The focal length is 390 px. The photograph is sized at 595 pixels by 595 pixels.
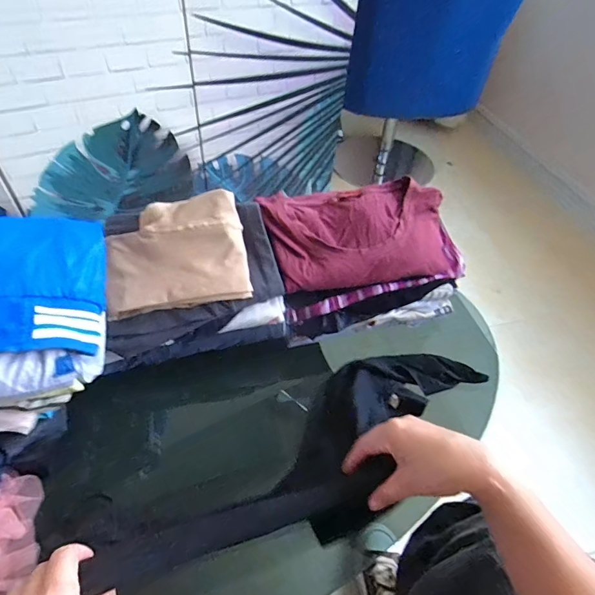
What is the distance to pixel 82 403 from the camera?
597 millimetres

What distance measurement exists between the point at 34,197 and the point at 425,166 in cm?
207.4

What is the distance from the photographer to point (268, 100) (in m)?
0.970

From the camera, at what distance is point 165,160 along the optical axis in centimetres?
94.1

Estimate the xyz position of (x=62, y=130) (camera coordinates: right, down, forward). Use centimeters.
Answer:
(-47.1, -33.4, 78.5)

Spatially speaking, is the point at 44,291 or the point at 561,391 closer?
the point at 44,291

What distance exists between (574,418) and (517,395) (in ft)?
0.603

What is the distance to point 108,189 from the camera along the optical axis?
0.906 meters

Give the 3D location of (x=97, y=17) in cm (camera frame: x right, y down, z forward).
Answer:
(-35.3, -49.6, 69.3)

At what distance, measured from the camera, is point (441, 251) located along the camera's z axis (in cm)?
67.1

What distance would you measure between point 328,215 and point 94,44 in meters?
0.550

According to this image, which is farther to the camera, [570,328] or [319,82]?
[570,328]

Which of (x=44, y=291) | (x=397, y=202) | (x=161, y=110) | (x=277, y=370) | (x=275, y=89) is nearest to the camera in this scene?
(x=44, y=291)

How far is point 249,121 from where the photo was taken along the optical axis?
0.987 meters

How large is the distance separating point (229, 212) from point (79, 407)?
1.224 ft

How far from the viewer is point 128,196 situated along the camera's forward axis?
3.092 ft

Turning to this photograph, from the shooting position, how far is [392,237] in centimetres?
58.8

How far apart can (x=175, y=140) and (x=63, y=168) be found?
246mm

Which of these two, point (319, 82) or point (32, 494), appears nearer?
point (32, 494)

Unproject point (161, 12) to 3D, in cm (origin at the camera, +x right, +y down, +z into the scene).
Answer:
(-25.7, -53.7, 73.8)

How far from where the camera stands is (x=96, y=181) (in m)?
0.878

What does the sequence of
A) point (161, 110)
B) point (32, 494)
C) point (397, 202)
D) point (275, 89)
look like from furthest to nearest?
point (275, 89) > point (161, 110) > point (397, 202) > point (32, 494)

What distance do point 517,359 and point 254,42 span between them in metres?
1.199
